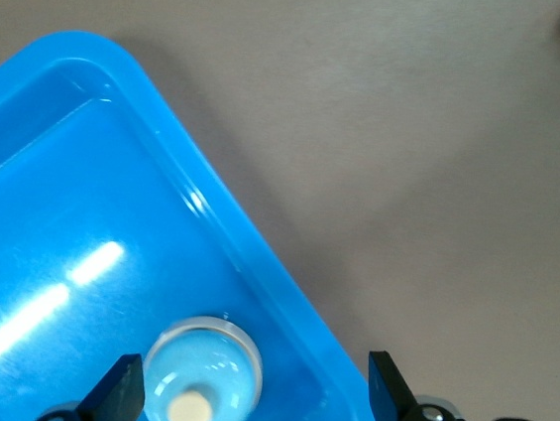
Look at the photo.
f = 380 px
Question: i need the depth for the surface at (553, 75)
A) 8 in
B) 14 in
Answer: A

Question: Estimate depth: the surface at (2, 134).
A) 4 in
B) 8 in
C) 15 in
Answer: B

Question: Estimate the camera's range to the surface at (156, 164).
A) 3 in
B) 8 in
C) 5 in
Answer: B

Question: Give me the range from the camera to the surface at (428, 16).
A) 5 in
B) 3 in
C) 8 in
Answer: C

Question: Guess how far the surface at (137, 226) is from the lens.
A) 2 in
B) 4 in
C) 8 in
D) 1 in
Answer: C

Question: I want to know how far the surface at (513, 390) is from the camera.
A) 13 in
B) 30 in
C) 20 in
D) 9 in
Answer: D

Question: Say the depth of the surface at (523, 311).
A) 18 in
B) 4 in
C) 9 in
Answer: C

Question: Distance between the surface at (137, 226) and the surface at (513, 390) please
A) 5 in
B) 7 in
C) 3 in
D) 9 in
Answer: D

